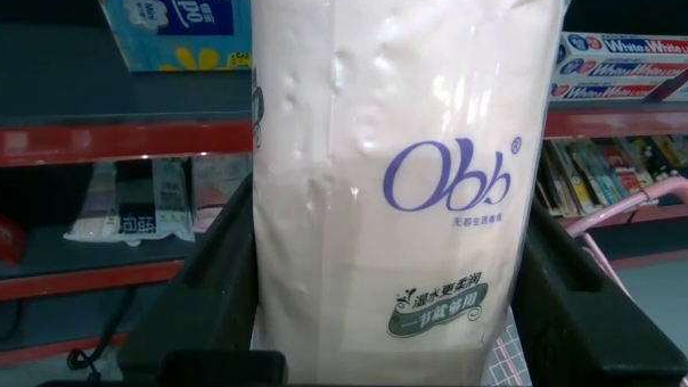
Query: the camera and the point at column 9, row 38 less than 230 mm apart? (Y/N)
Result: N
Query: Depth estimate for the point at column 73, row 55, please. [millimeters]
Result: Somewhere near 399 mm.
Query: In this picture, how far from the camera is the point at column 38, row 18? [millimeters]
Result: Estimated at 407 mm.
Query: Compute the depth of the point at column 42, row 228 in camera coordinates. [millimeters]
Result: About 700 mm.
Query: Okay, the point at column 605, row 58 versus the point at column 95, row 271: which one's closer to the camera?
Result: I'd say the point at column 605, row 58.
